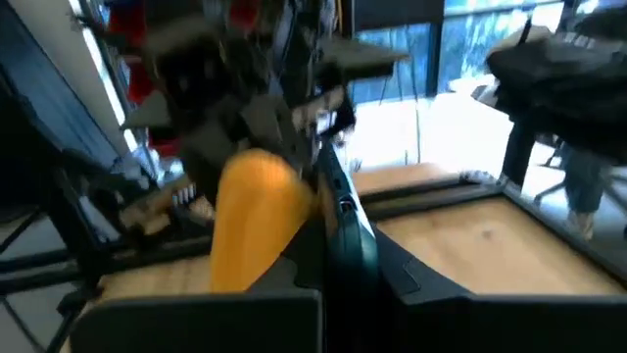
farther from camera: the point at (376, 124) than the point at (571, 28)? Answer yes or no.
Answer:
yes
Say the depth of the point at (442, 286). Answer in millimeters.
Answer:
61
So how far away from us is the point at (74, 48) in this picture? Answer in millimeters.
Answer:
2111
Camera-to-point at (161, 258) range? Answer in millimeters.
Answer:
541
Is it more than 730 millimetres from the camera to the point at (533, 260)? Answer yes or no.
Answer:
no
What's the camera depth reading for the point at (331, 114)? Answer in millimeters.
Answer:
250
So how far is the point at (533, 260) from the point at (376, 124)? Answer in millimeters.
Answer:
2651
